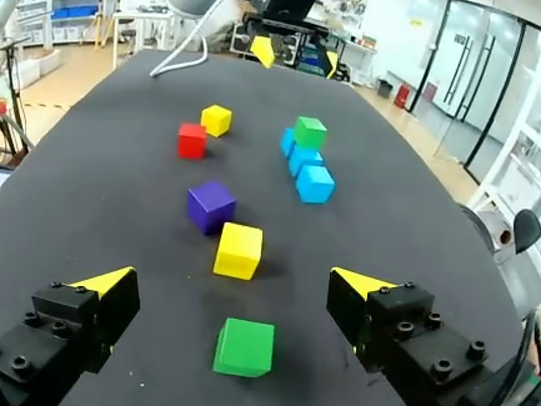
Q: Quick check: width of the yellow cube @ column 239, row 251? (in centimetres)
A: 3.0
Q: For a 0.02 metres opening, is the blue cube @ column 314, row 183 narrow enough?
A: No
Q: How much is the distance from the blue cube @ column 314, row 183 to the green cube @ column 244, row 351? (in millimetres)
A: 187
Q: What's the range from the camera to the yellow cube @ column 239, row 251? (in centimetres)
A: 18.1
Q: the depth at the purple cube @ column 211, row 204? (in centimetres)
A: 21.3
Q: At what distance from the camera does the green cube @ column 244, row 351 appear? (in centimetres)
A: 12.4
